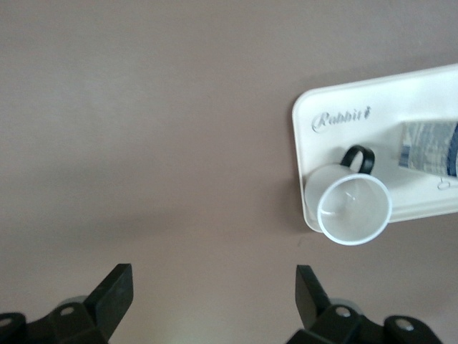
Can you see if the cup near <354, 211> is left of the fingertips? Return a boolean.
false

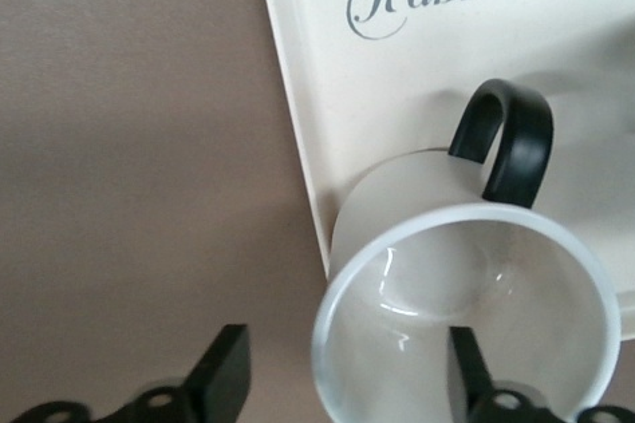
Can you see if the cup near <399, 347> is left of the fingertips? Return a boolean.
false

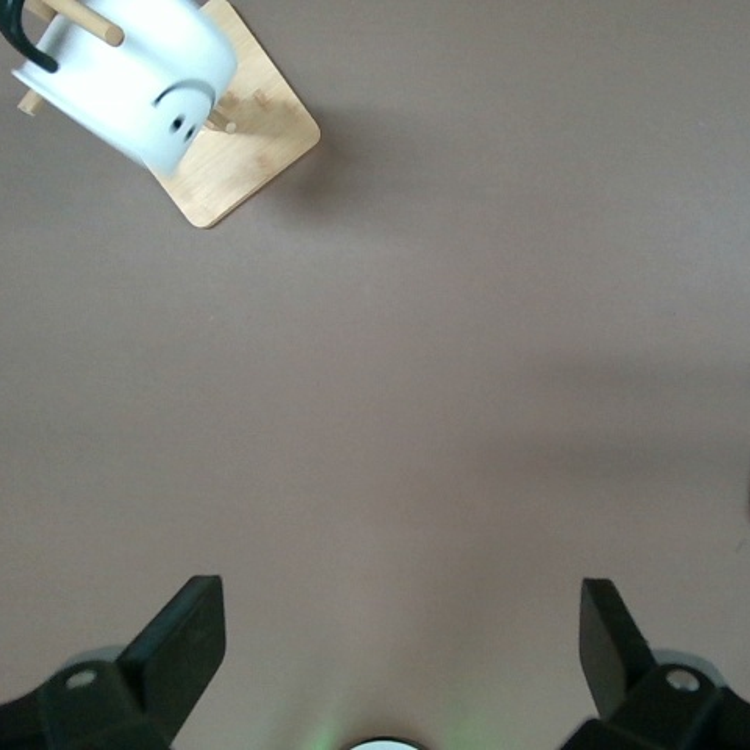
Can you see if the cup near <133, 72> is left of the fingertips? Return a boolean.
true

